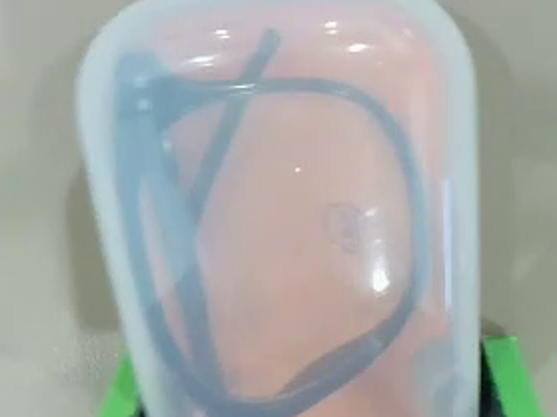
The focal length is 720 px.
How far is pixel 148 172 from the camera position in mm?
115

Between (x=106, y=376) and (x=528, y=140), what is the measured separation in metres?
0.101

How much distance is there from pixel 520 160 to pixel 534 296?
31 millimetres

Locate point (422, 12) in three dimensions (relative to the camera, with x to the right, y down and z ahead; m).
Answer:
(0.022, -0.031, 0.109)

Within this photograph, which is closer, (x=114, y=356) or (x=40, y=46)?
(x=40, y=46)

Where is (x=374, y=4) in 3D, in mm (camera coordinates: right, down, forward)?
(14, -32, 108)

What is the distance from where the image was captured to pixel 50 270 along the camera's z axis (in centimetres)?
14.5

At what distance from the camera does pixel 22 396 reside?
0.514 feet

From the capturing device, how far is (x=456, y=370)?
121 millimetres

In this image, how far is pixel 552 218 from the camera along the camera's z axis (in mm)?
137

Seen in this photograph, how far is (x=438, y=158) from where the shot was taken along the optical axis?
11.3 centimetres

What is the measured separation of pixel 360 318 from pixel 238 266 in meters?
0.022

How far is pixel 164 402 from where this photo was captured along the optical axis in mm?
123

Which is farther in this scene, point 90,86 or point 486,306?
point 486,306

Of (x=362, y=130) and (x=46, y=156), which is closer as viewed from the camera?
(x=362, y=130)

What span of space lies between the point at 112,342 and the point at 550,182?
0.315 feet

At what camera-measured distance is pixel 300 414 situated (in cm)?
12.3

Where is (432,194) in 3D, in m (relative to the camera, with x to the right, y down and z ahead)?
(0.025, -0.002, 0.114)

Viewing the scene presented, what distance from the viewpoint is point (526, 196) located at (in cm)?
13.6

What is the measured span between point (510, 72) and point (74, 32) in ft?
0.266

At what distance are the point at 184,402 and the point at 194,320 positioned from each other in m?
0.016
